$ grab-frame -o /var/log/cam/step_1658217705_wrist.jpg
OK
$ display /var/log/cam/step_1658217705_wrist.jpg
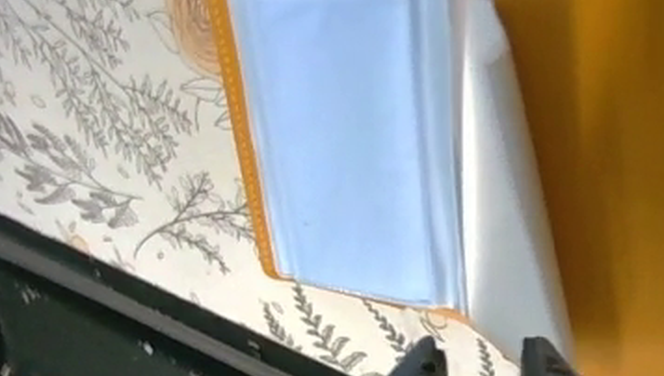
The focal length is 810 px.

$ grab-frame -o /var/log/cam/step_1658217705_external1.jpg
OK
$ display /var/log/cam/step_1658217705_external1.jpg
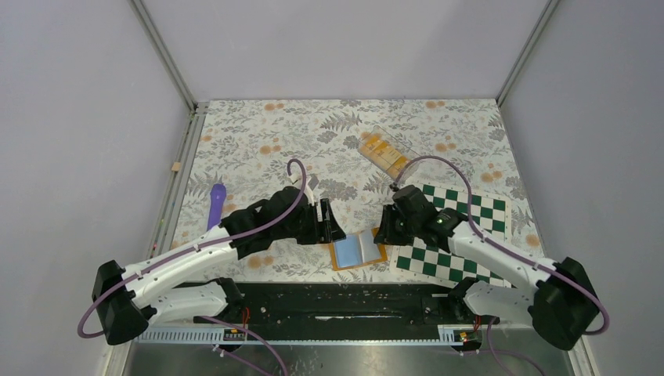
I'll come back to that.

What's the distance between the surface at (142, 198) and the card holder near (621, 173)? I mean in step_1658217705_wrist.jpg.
19.9 cm

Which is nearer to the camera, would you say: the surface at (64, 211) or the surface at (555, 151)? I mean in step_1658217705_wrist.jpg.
the surface at (555, 151)

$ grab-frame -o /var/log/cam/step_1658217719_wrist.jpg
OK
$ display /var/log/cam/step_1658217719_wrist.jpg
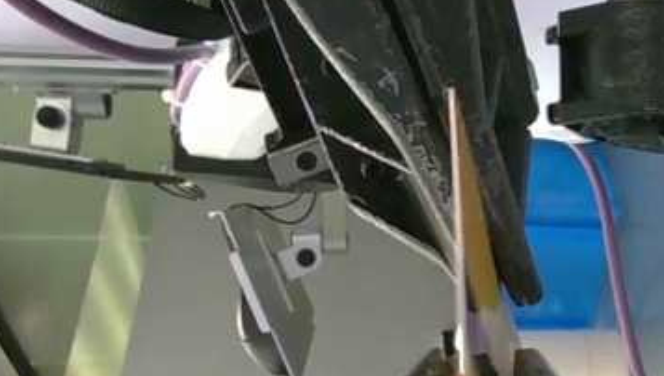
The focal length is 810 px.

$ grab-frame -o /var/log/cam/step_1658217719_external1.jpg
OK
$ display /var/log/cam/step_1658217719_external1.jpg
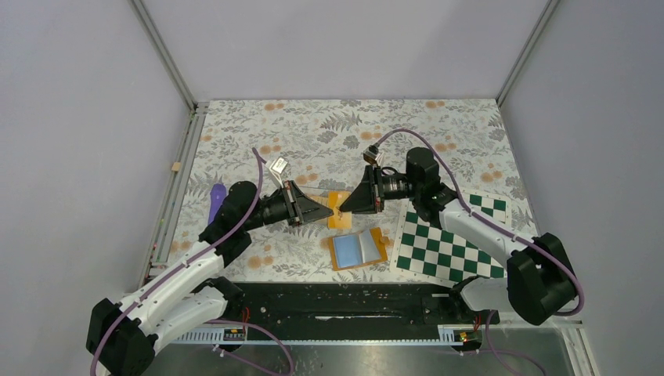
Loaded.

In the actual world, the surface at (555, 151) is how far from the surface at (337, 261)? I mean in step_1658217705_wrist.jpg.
9.0 cm

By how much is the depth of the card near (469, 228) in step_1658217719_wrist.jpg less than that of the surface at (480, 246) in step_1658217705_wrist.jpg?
7.5 cm

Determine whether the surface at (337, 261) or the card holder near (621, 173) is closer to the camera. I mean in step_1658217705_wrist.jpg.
the card holder near (621, 173)

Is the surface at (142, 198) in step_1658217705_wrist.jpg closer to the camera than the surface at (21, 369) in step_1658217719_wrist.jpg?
yes

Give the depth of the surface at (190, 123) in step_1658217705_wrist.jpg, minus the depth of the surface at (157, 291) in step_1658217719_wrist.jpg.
-220.5 cm

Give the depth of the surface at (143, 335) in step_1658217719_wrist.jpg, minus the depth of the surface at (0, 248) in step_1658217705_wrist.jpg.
201.8 cm

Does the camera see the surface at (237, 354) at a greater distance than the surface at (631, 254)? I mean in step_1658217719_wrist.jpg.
yes

